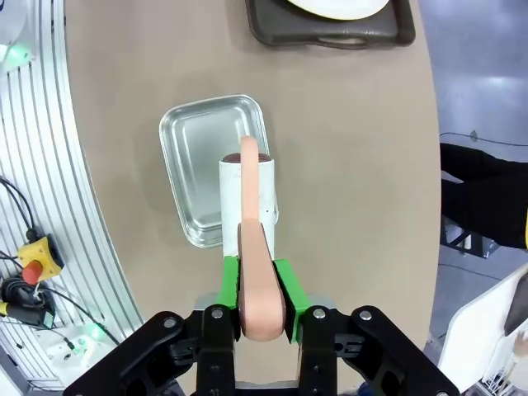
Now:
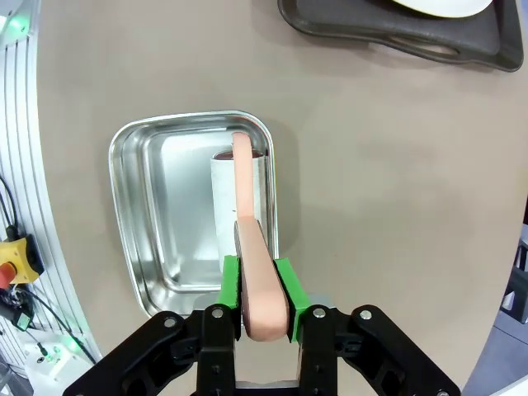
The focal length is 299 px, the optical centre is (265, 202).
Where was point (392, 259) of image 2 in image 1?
[345, 183]
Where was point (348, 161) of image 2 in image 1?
[304, 120]
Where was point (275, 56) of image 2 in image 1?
[249, 60]
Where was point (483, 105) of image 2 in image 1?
[390, 71]
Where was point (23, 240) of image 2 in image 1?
[45, 239]
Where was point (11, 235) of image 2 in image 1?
[32, 237]
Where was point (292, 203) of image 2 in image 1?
[272, 152]
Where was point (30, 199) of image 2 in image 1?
[46, 201]
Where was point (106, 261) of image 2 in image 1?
[145, 219]
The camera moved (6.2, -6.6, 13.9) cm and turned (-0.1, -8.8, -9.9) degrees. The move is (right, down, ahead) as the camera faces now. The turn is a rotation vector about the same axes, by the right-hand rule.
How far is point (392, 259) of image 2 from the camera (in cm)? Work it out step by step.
Match in image 1: (345, 183)
Lens distortion: too large to triangulate
Depth ≈ 30.4 cm
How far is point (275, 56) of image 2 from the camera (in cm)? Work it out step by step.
Match in image 1: (249, 60)
Lens distortion: too large to triangulate
Depth ≈ 24.6 cm
